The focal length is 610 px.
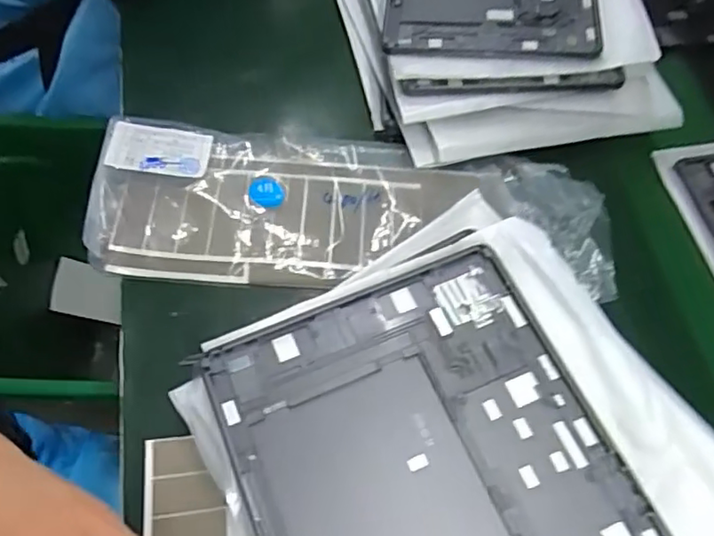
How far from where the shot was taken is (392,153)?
0.483 metres

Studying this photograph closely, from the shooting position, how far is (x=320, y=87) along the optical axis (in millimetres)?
693

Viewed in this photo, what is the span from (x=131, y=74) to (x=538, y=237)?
530 millimetres

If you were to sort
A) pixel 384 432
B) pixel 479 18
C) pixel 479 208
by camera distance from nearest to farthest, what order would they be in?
pixel 384 432, pixel 479 208, pixel 479 18

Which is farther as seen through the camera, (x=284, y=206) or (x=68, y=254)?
(x=68, y=254)

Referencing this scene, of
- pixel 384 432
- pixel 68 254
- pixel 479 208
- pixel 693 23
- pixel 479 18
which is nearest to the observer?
pixel 384 432

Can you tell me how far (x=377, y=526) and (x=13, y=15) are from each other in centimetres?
63.1

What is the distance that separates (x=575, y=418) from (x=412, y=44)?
0.311 metres

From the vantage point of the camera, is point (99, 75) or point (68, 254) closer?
point (99, 75)

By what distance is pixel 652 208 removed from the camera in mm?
443

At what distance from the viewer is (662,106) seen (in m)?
0.474

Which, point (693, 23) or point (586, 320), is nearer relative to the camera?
point (586, 320)

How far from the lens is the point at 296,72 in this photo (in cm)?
68.3

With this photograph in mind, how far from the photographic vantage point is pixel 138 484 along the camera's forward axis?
36.3 centimetres

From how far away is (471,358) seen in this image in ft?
1.020

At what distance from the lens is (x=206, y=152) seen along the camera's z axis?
44.5 centimetres

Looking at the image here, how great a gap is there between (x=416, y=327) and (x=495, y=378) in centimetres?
4.8

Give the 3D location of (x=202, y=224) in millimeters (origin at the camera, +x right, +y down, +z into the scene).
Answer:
(-109, -31, 429)

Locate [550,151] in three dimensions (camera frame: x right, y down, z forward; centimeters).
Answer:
(14.8, -9.0, 46.8)

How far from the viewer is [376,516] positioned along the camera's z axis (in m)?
0.283

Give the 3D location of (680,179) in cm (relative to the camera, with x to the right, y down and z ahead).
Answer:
(26.8, -7.3, 50.6)

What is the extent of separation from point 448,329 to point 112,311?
0.686 m

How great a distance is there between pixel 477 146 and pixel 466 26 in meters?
0.099
